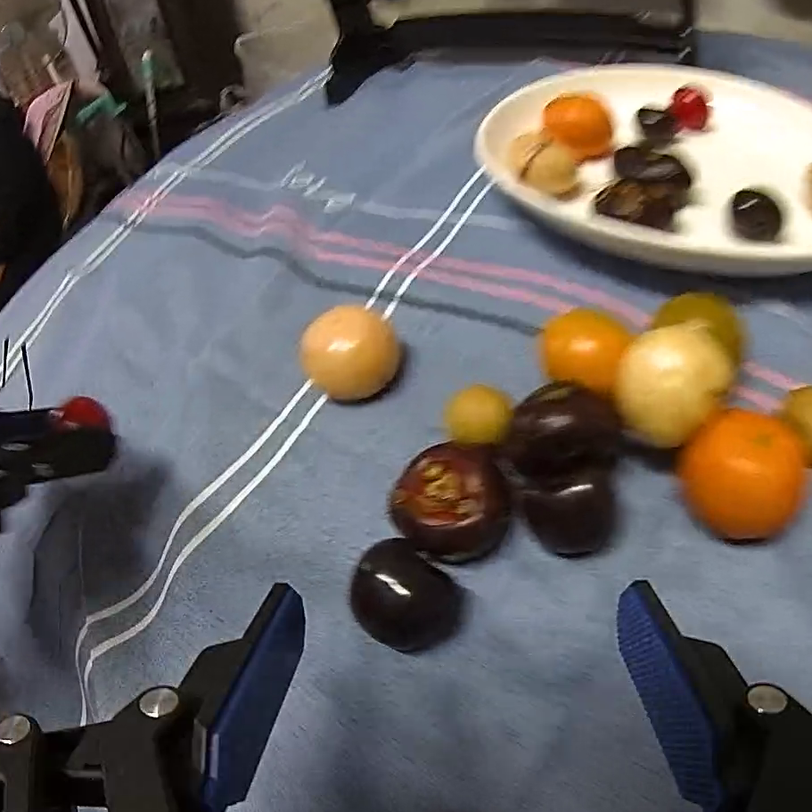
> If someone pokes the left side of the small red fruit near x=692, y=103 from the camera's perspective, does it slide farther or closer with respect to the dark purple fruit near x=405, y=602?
farther
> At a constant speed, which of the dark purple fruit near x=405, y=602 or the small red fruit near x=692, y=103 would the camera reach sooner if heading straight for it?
the dark purple fruit
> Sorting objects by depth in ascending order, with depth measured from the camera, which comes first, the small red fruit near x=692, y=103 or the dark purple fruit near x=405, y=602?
the dark purple fruit
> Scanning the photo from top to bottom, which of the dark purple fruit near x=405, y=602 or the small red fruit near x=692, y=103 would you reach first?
the small red fruit
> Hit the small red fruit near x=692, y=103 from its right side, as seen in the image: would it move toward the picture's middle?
yes
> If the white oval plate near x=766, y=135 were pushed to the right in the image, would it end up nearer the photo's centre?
no
